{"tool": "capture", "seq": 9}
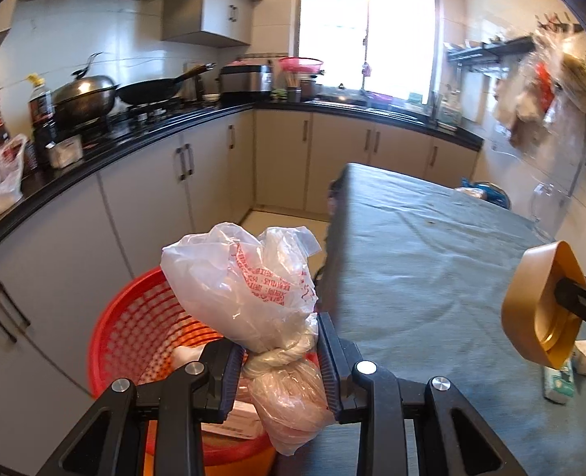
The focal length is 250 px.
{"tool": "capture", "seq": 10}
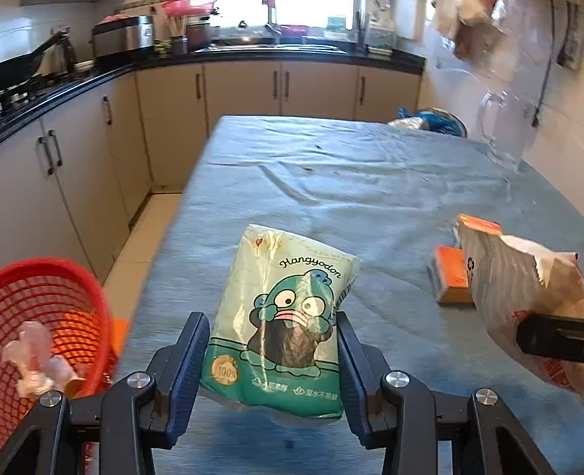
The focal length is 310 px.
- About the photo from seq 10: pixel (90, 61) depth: 1.14 metres
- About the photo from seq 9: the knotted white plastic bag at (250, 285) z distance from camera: 0.08 metres
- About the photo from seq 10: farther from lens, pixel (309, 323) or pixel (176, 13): pixel (176, 13)
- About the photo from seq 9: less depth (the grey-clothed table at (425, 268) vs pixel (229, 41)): the grey-clothed table at (425, 268)
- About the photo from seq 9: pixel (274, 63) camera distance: 1.63 metres
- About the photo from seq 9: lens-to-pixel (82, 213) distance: 0.44 metres
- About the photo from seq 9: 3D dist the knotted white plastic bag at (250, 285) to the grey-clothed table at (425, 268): 0.27 metres
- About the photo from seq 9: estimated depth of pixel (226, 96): 1.37 metres
